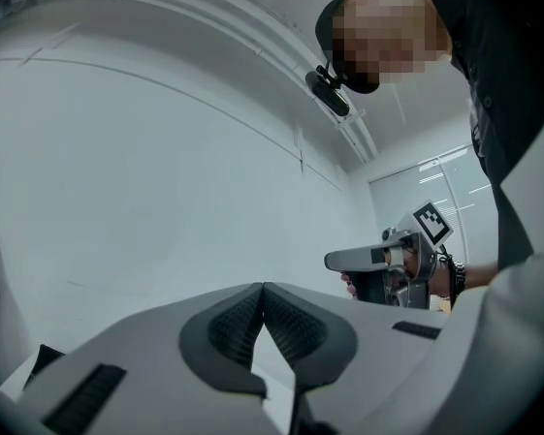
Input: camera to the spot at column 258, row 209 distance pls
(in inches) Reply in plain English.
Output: The distance from the camera to the spot at column 258, row 209 is 33 in.
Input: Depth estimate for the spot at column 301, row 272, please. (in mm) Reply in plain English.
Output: The spot at column 301, row 272 is at a depth of 977 mm.
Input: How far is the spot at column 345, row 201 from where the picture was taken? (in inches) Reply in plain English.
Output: The depth of the spot at column 345, row 201 is 74 in.
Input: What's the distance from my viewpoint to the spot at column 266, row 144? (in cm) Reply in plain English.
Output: The estimated depth of the spot at column 266, row 144 from the camera is 103 cm.
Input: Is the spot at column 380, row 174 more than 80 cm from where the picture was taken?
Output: Yes.
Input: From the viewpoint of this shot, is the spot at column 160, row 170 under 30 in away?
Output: Yes.
